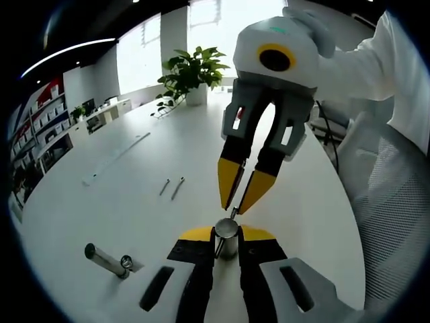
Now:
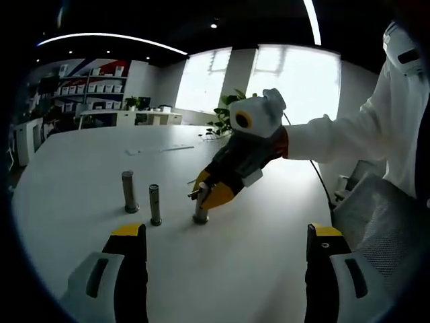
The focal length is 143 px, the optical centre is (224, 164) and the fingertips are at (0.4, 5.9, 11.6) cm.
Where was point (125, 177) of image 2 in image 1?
[90, 254]
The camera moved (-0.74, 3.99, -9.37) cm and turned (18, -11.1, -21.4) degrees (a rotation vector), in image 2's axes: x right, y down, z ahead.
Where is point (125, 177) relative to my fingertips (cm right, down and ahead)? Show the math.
Match in image 1: (90, 254)
Lens distortion: too large to triangulate
Depth by eye ≈ 16.5 cm
Right of the camera ≈ -14.0 cm
Down from the camera ≈ 1.9 cm
Offset = (right, down, depth) - fingertips = (-14.0, 1.9, 16.5) - (0.4, 5.9, 11.6) = (-14.4, -4.0, 4.9) cm
Would the fingertips close on that exact spot? no
